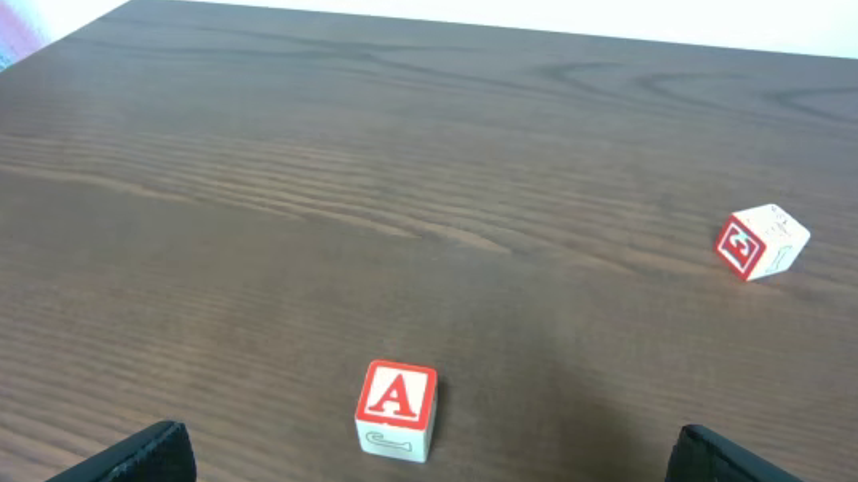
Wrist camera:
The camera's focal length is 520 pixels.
Q1. How far should the end effector advance along its axis to be level with the block at (x=395, y=417) in inches?
A1. Roughly 3.7 in.

Q2. How much left-right adjustment before the fingers are lined up with the block at (x=395, y=417) in inches?
A2. Roughly 0.5 in to the left.

